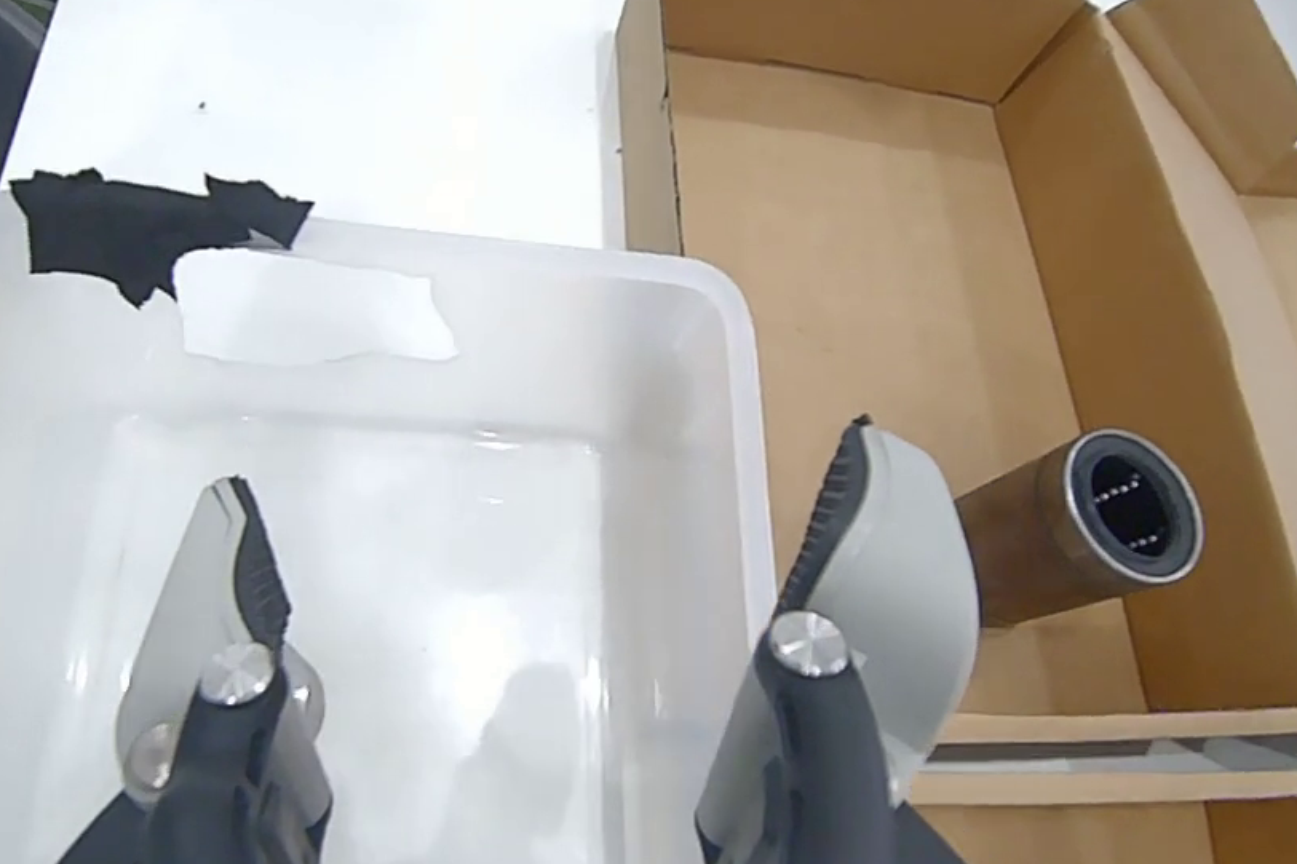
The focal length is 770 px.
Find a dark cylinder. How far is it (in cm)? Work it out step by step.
Position in the image: (1094, 519)
Edge pixels: (1059, 447), (1099, 599)
Span in the image = √((1099 - 1059)² + (599 - 447)²) = 157 px
True span ≈ 5.0 cm
Depth = focal length · true span / span in the image = 770 · 5.0 / 157 = 24.5 cm
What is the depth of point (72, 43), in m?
0.309
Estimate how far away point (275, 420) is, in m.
0.267
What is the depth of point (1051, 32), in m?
0.349
